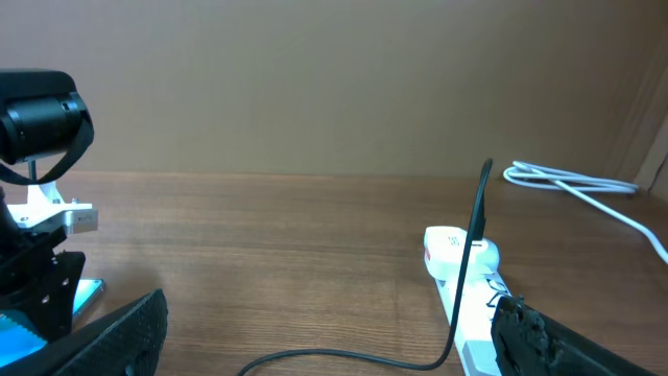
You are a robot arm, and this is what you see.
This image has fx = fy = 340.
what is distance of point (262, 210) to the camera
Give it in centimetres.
51.8

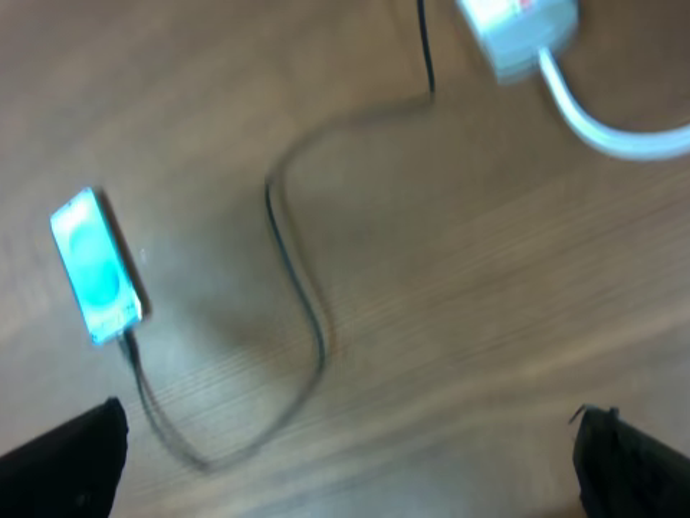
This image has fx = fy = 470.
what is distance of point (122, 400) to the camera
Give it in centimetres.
45.4

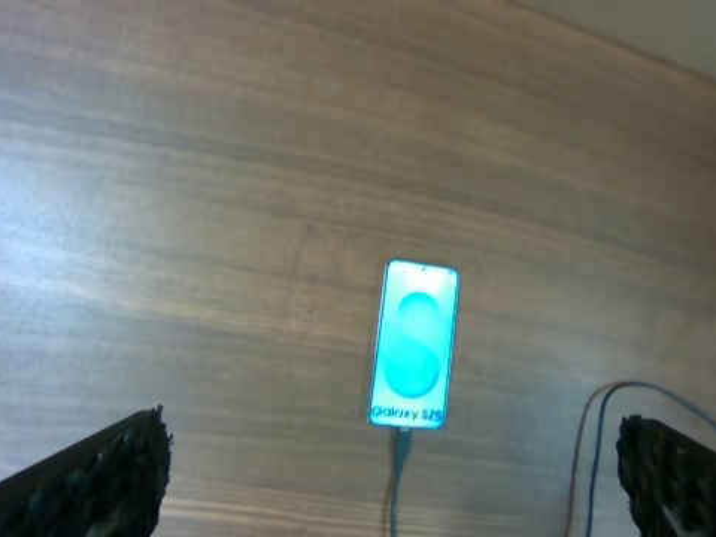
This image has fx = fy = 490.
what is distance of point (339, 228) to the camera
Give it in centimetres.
43.9

